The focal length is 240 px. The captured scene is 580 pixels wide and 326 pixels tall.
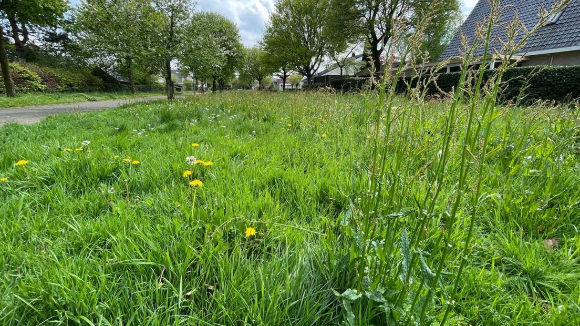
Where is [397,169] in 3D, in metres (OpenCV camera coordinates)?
(0.44, 0.03, 0.98)

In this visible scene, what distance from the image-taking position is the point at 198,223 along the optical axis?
149cm

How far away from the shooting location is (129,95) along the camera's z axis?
23.4 metres

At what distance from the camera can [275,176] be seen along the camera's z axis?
2.25 metres

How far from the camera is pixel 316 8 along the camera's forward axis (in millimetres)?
28328

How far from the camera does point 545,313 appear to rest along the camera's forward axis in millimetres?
1071

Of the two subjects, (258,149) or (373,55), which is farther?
(373,55)

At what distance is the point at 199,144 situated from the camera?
328cm

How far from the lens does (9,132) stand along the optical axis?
12.8 feet

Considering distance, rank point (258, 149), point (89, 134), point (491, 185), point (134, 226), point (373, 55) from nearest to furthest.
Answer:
point (134, 226)
point (491, 185)
point (258, 149)
point (89, 134)
point (373, 55)

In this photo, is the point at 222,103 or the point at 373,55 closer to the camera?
the point at 222,103

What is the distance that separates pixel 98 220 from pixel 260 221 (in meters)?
1.04

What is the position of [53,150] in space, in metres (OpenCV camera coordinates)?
(-2.69, -0.15, 2.74)

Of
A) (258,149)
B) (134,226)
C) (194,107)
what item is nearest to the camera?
(134,226)

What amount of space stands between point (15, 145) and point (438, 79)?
1568cm

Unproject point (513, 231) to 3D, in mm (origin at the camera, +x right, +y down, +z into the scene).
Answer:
(1436, 440, 1549)

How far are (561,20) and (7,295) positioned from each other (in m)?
21.3

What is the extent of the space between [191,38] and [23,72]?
13851 millimetres

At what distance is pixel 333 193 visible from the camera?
1938 mm

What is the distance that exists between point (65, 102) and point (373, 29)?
23.8 metres

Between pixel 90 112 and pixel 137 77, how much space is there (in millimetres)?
31767

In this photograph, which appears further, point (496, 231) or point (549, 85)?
point (549, 85)

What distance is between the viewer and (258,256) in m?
1.38
